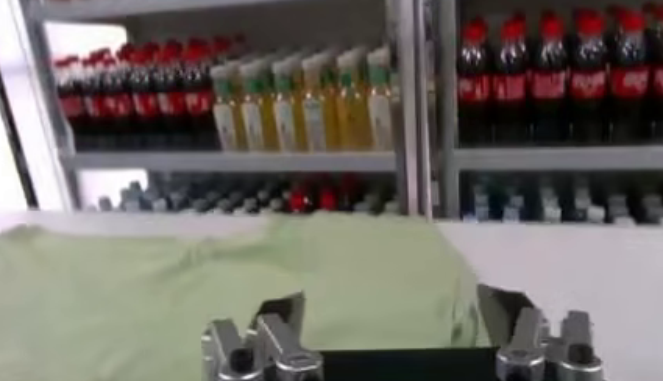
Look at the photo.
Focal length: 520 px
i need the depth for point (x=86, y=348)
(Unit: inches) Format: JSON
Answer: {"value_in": 15.3}
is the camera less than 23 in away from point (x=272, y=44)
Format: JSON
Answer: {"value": false}
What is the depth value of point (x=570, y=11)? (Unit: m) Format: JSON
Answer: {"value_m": 1.155}
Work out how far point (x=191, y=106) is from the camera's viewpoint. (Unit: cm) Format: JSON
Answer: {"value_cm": 120.9}
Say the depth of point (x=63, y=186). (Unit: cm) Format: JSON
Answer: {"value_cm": 225.1}
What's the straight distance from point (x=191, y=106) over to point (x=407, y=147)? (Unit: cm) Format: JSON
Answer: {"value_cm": 53.7}
